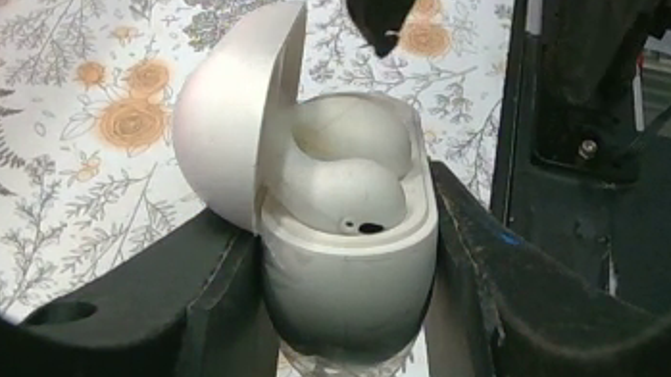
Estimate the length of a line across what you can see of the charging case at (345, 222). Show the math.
Physical span ~ 4.9 cm
Opposite edges: (233, 29), (414, 340)
Apparent span = sqrt((414 - 233)**2 + (340 - 29)**2) = 360 px
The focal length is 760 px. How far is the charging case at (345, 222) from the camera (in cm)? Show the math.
Distance = focal length * physical span / apparent span = 760 * 4.9 / 360 = 10.3 cm
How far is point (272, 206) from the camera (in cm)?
10.4
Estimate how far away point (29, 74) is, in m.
0.511
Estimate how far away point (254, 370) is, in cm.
9.4
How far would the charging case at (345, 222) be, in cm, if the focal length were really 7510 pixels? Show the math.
Distance = focal length * physical span / apparent span = 7510 * 4.9 / 360 = 102.2 cm
